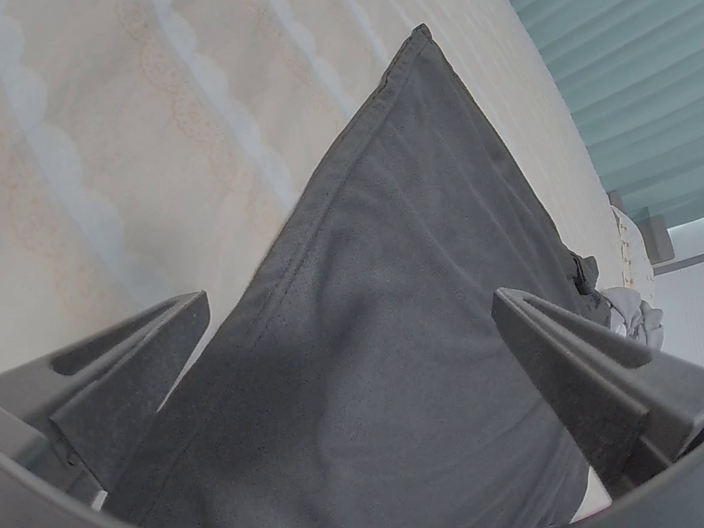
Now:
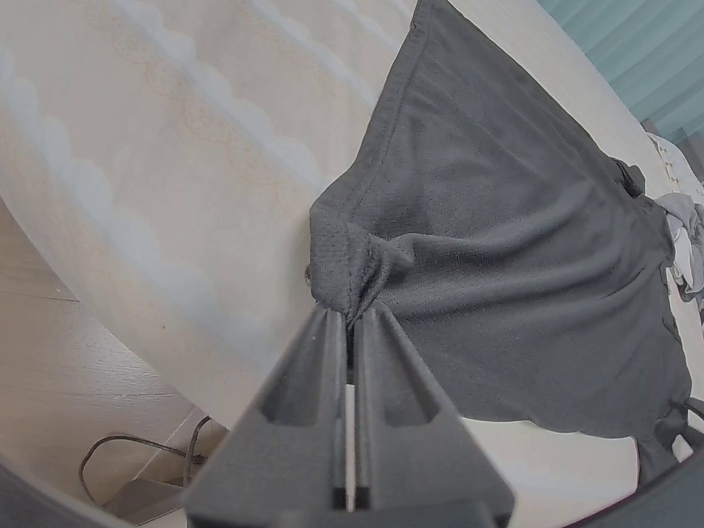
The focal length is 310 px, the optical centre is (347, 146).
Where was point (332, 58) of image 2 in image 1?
[247, 126]
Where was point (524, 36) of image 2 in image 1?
[516, 95]
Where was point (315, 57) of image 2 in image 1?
[223, 123]
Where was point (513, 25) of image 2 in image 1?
[508, 81]
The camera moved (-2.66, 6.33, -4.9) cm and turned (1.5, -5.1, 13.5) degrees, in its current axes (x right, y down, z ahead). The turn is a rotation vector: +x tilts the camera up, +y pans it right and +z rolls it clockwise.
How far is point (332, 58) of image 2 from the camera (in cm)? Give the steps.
Same point in image 1: (247, 126)
Lens distortion: small
Corrected for the turn = (247, 126) rotated by (-1.5, 5.1, -13.5) degrees = (276, 155)
Parallax in y = 155 - 58 = 97 px
Pixels from centre = 155 - 146 = 9 px
Depth = (focal length · move down - pixels from centre · move ahead) / parallax = (310 · 6.33 - 9 · (-4.9)) / 97 = (1962.3 - (-44.1)) / 97 = 2006.4 / 97 = 20.7 cm
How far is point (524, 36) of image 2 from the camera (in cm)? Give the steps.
Same point in image 1: (516, 95)
Lens distortion: too large to triangulate
Depth by eye ≈ 53.4 cm
